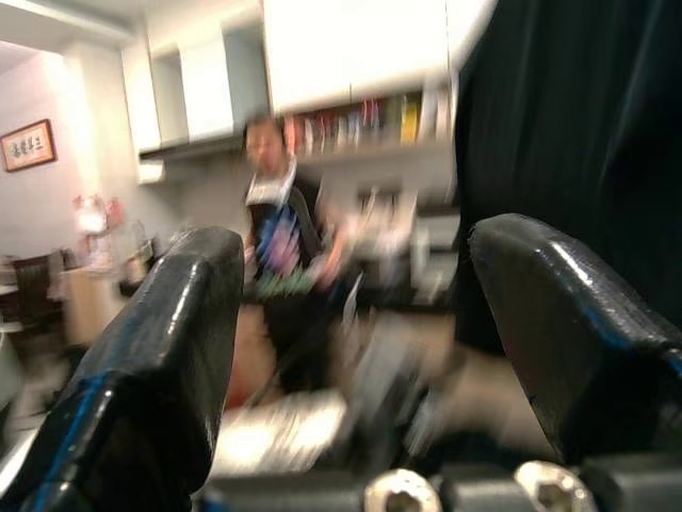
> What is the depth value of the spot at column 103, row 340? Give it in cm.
6.1 cm from the camera.
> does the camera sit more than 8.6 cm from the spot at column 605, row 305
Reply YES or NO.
NO
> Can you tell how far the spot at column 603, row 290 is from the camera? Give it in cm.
Estimated at 6.4 cm.
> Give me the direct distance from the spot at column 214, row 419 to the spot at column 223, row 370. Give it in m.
About 0.009 m apart.
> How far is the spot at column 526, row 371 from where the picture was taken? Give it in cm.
Looks like 8.2 cm.
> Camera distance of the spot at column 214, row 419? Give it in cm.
Looks like 7.0 cm.
